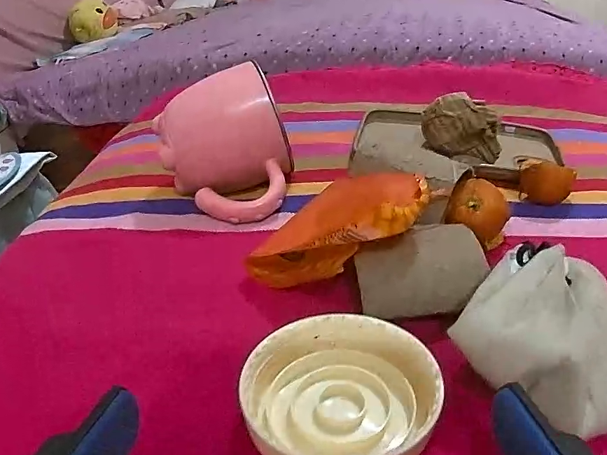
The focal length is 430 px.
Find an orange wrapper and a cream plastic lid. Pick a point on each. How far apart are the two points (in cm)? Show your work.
Orange wrapper: pixel (340, 229), depth ≈ 16.8 cm
Cream plastic lid: pixel (340, 408), depth ≈ 12.8 cm
Offset in the image plane ≈ 5.8 cm
Depth offset = 16.8 − 12.8 = 4.0 cm
Straight-line distance = √(offset in the image plane² + depth offset²) = √(5.8² + 4.0²) = 7.0 cm
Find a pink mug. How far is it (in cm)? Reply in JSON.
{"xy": [229, 138], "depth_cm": 23.6}
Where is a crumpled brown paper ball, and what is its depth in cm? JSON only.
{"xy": [456, 128], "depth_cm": 26.0}
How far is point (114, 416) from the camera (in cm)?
9.6
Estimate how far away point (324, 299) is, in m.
0.186
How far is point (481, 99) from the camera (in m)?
0.346
